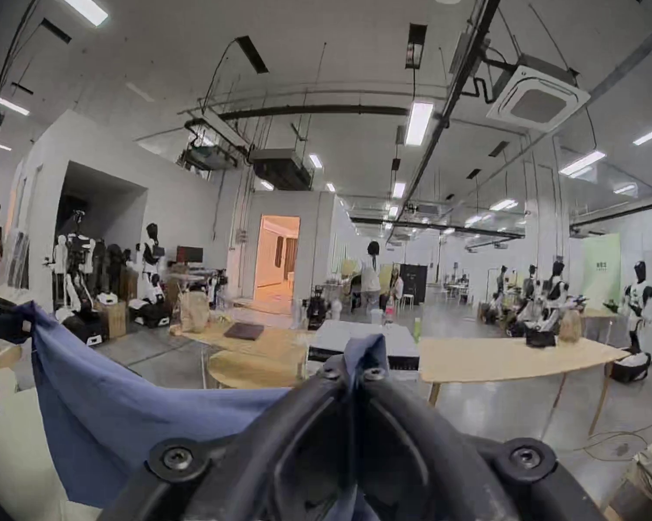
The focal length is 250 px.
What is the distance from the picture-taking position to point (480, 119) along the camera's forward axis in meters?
4.65

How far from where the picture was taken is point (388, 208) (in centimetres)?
848.0

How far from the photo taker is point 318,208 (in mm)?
6266

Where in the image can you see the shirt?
(122, 418)

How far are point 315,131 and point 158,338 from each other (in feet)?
21.46

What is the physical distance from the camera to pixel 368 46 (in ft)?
10.92

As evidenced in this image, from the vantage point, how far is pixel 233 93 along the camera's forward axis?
500.2cm

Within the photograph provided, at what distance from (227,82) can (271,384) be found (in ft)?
20.38

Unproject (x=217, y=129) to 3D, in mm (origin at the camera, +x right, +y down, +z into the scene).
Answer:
(-1935, -2240, 3677)

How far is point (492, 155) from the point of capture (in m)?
6.10

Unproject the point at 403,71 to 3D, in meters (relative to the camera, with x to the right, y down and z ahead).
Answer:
(1.457, -3.782, 3.817)

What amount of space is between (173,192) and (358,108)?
4.20m

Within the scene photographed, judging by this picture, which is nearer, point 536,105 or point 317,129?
point 536,105

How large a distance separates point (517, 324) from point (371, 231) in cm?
562.2

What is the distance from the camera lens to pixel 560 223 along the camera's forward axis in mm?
4111

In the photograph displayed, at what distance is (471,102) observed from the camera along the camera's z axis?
4132mm

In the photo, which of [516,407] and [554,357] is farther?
[516,407]
